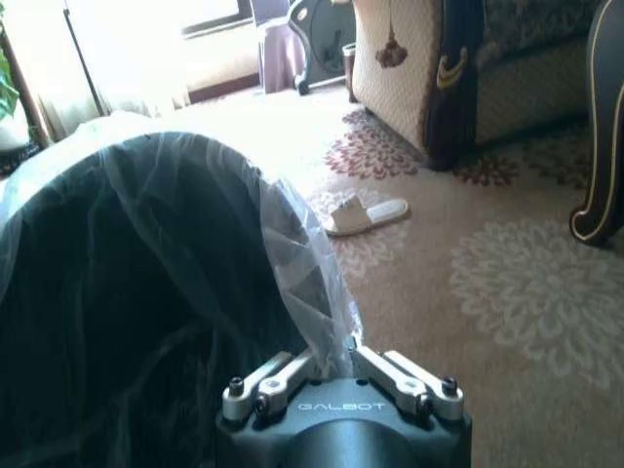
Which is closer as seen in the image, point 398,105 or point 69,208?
point 69,208

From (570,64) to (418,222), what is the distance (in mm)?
715

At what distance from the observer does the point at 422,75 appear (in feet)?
3.563

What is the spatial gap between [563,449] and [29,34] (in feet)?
13.339

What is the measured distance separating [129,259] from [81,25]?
3652mm

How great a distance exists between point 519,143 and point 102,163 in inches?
54.60

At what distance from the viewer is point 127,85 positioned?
10.120ft

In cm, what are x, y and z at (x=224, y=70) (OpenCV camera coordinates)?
(-91.9, -130.5, 325.3)

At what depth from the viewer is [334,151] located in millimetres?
1514

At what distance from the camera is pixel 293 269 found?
0.580ft

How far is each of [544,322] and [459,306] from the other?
0.155 m

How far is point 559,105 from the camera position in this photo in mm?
1163

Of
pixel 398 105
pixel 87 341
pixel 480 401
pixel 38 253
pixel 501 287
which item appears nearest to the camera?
pixel 38 253

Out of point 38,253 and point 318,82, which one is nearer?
point 38,253

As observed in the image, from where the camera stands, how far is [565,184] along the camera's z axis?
3.128 feet

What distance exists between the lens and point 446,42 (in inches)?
40.02

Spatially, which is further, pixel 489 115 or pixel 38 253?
pixel 489 115

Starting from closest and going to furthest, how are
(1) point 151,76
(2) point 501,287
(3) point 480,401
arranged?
(3) point 480,401
(2) point 501,287
(1) point 151,76

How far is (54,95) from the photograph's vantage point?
301.2cm

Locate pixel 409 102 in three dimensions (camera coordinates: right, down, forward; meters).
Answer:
(0.353, -0.383, 1.178)

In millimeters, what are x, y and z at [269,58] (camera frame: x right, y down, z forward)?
(-395, -1199, 2797)

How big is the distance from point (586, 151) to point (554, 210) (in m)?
0.348

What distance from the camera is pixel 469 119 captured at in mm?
1119
